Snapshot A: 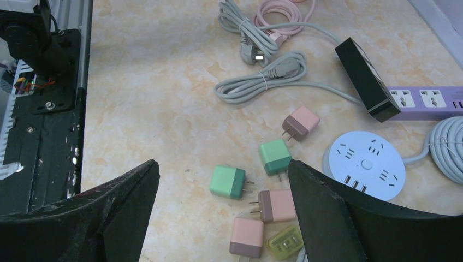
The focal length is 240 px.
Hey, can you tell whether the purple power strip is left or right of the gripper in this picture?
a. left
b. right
b.
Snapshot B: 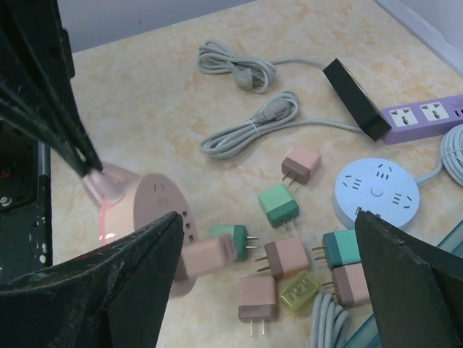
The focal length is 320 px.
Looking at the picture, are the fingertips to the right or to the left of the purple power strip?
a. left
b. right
a.
